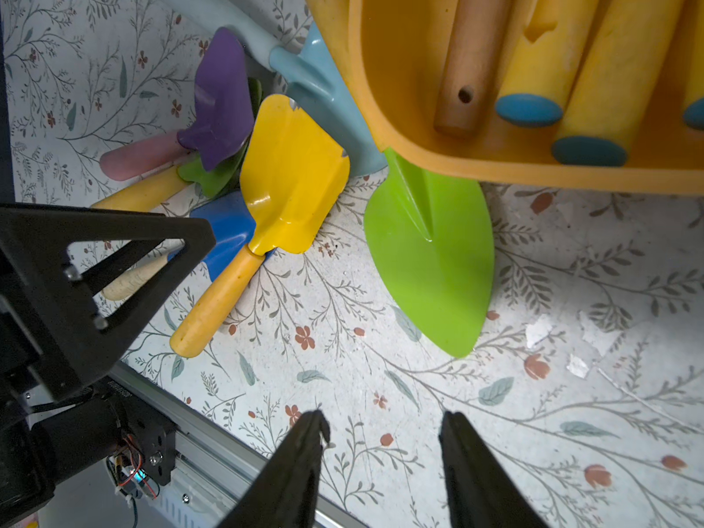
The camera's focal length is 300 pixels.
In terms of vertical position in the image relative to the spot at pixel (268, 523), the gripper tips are further up.
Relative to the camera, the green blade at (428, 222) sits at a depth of 17.3 cm.
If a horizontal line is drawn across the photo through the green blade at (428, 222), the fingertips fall below it.
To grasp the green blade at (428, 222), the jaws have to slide right.
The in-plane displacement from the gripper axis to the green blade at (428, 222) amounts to 2.4 cm to the right and 2.8 cm up.
